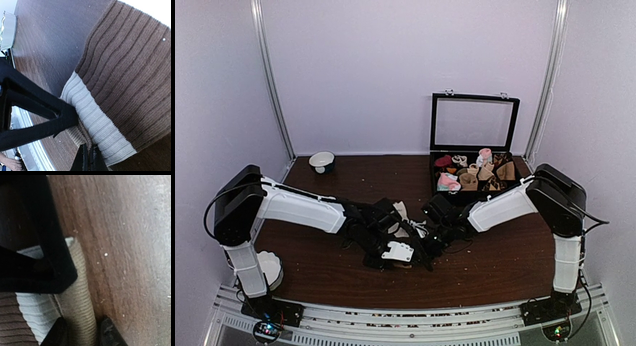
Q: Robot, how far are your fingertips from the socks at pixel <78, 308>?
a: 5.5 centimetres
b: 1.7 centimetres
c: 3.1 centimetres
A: b
